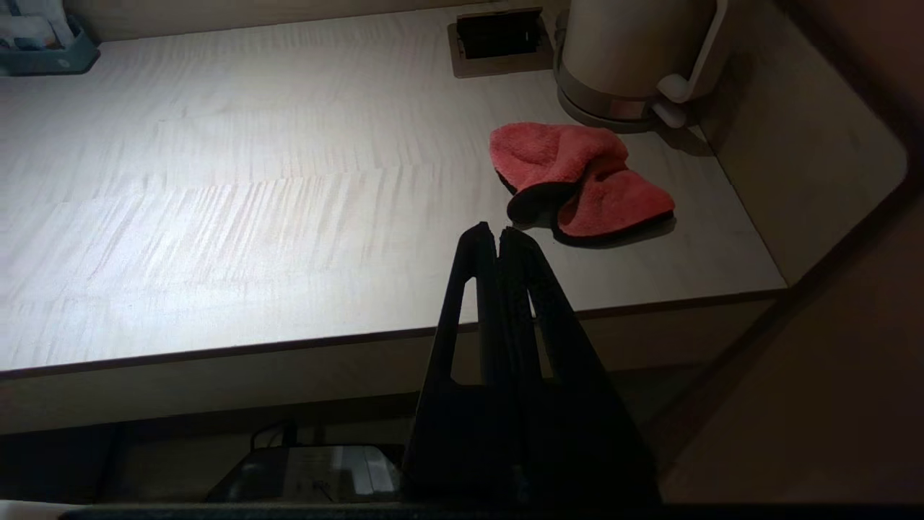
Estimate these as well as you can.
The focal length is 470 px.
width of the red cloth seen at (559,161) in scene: 15.8cm
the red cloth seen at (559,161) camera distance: 43.2cm
